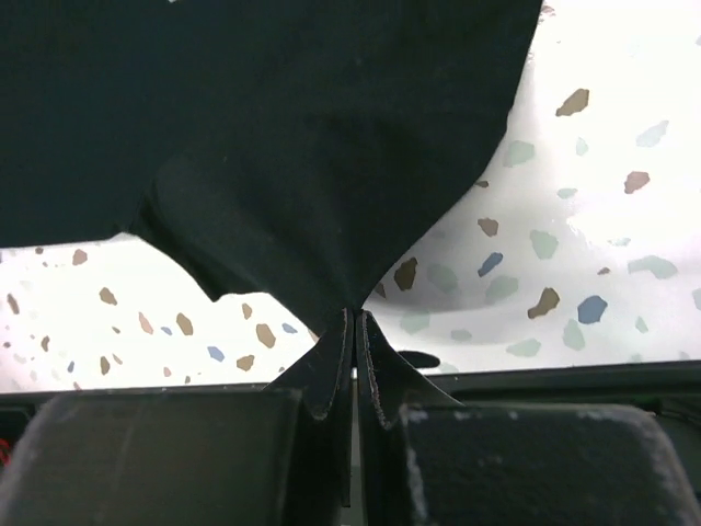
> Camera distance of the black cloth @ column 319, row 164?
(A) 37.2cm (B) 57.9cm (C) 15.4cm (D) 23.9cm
D
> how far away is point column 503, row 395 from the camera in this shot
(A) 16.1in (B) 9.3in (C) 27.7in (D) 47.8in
B
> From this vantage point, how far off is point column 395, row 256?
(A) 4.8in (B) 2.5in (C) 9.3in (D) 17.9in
C
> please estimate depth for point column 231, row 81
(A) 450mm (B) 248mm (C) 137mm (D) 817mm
B
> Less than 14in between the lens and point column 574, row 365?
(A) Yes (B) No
A
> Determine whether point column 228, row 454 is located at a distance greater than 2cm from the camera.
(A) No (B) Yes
B
